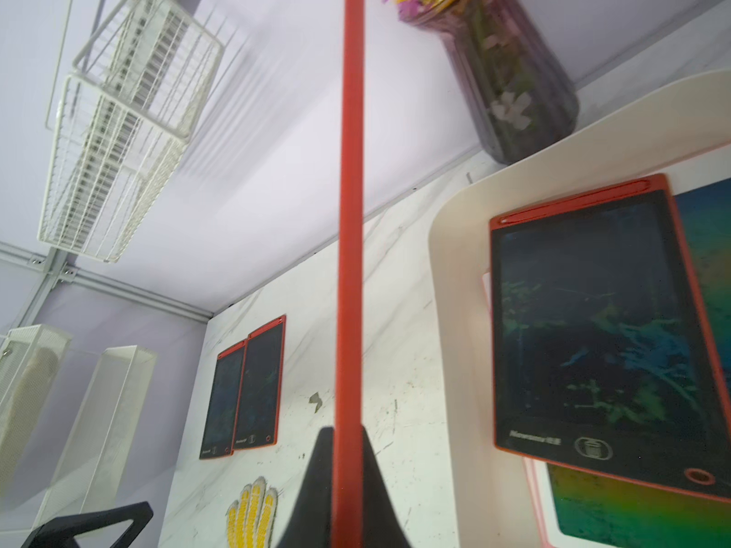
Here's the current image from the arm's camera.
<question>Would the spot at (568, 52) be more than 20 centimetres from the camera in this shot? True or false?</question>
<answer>True</answer>
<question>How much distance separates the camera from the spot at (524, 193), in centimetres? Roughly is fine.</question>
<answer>34 centimetres from the camera.</answer>
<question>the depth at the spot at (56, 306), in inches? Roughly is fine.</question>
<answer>The spot at (56, 306) sits about 27 inches away.</answer>
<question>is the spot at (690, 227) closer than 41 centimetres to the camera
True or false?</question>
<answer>True</answer>
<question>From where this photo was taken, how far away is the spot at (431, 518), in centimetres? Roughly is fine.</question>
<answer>33 centimetres, roughly.</answer>
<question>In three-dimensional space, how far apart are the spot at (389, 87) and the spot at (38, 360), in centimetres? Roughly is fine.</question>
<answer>That's roughly 77 centimetres.</answer>
